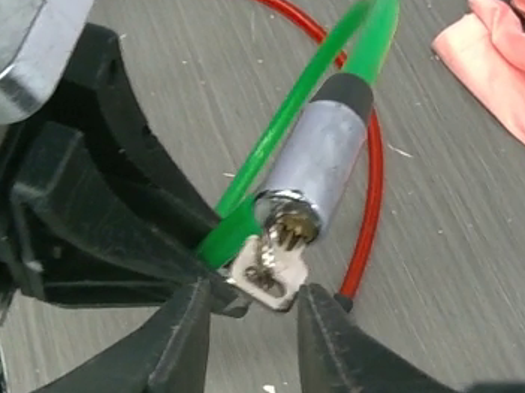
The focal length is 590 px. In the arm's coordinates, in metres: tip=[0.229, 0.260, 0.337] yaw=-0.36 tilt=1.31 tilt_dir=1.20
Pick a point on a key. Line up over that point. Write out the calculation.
Key: at (277, 275)
Where the gripper would land: (252, 293)
Offset right in the image ≈ 0.006 m
Offset up in the image ≈ 0.003 m
Image right, in the arm's axes = (cos(yaw), sin(yaw)) = (cos(-0.36), sin(-0.36)) = (0.936, -0.352)
Image up, in the arm's axes = (-sin(yaw), cos(yaw)) = (0.352, 0.936)
Move = offset right · image right + offset up · image up = 0.006 · (0.936, -0.352) + 0.003 · (0.352, 0.936) = (0.007, 0.001) m
New position = tip + move = (0.229, 0.260) + (0.007, 0.001) = (0.236, 0.261) m
Distance to move = √(0.007² + 0.001²) = 0.007 m
Already lined up (within 0.02 m)? 0.007 < 0.02, so yes
